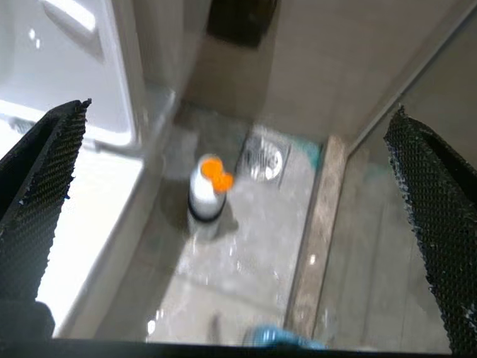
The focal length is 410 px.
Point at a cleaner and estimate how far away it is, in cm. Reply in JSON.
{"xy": [211, 180], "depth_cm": 57.1}
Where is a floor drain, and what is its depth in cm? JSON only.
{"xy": [264, 155], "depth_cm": 87.8}
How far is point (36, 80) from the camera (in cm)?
33.9
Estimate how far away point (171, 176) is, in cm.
85.5
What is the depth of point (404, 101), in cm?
63.3
